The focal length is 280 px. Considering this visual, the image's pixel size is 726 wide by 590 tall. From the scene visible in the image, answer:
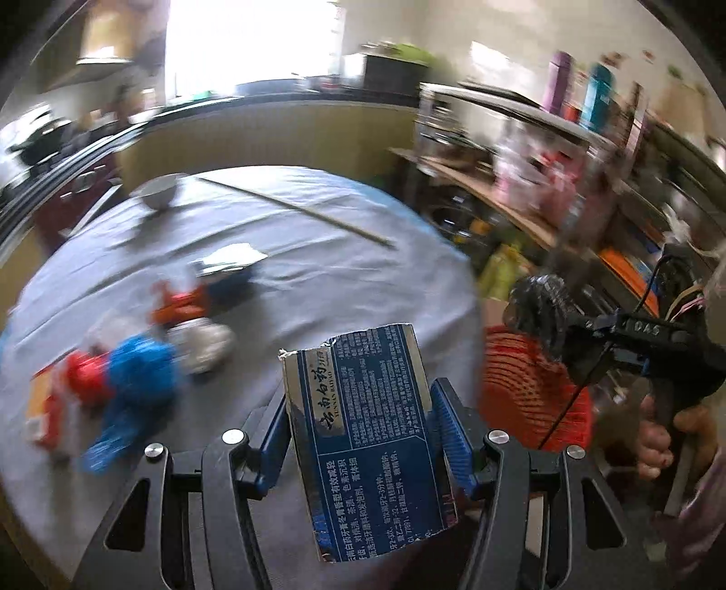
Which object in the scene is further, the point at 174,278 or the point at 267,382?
the point at 174,278

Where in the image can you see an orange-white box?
(41, 409)

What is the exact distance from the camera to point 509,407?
377 millimetres

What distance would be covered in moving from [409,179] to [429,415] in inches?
42.35

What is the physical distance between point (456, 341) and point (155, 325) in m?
0.336

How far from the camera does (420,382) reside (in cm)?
10.7

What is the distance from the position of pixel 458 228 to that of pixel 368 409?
1.070 meters

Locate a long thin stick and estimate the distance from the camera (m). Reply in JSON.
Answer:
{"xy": [333, 222], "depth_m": 0.429}

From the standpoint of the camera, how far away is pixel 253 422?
0.086 meters

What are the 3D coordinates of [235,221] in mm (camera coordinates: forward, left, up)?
(415, 211, 151)

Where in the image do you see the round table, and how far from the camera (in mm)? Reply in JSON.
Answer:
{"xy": [318, 254], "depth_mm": 366}

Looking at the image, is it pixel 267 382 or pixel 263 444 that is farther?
pixel 267 382

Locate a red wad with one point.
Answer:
(86,377)

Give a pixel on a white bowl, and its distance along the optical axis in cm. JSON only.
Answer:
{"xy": [158, 193], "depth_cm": 39.5}

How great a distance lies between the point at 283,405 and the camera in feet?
0.329

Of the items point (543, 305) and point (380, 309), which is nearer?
point (543, 305)

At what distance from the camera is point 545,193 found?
55.2cm

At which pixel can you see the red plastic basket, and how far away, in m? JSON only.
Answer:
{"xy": [536, 390], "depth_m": 0.391}

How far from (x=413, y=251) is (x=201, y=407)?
0.326 metres

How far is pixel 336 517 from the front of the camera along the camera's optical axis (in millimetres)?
80

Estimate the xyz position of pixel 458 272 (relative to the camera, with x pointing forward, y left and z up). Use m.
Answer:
(0.346, -0.125, 0.051)

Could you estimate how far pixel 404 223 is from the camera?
416 mm

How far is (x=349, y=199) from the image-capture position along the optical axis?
497 millimetres
